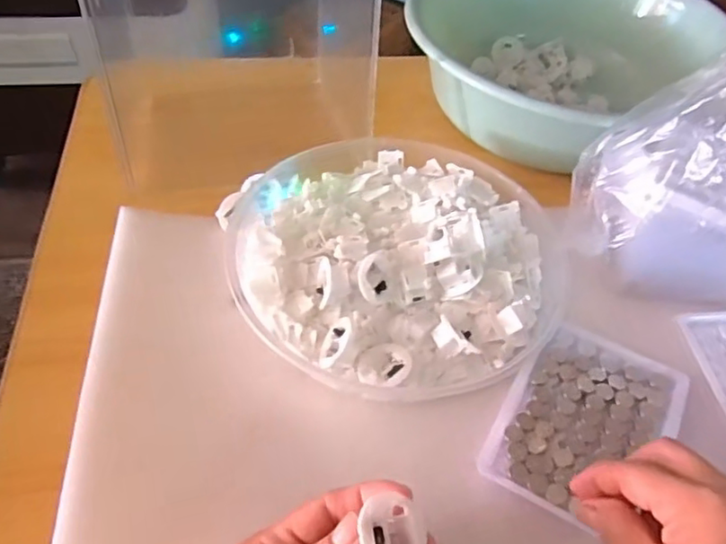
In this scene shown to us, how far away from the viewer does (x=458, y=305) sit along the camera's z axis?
1.329 ft

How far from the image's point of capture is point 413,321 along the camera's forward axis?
15.22 inches

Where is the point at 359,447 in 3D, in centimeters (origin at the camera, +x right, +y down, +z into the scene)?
(-0.2, 10.5, 36.8)

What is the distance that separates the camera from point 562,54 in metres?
0.654

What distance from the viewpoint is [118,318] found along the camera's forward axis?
1.243ft

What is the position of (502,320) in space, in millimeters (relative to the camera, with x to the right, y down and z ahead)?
(88, 30, 386)

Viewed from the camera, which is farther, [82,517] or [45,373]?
[45,373]

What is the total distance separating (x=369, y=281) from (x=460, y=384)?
8.7 cm

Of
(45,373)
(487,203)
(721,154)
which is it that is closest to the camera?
(721,154)

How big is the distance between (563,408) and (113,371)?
0.268 meters

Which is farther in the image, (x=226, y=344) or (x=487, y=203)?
(x=487, y=203)

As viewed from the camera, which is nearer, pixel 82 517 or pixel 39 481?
pixel 82 517

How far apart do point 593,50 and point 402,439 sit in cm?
48.2

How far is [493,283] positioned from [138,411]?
237 mm

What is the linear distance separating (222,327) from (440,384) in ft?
0.471

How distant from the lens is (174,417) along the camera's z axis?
1.169ft

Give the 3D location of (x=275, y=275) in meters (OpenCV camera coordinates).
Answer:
(-0.058, 0.002, 0.407)

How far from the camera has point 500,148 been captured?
538mm

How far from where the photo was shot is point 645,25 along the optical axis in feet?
2.023

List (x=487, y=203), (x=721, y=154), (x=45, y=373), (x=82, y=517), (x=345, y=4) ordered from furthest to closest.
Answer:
(x=345, y=4) → (x=487, y=203) → (x=45, y=373) → (x=721, y=154) → (x=82, y=517)

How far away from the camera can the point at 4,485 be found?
1.175ft

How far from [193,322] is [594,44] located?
508mm

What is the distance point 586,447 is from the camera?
35.6 centimetres
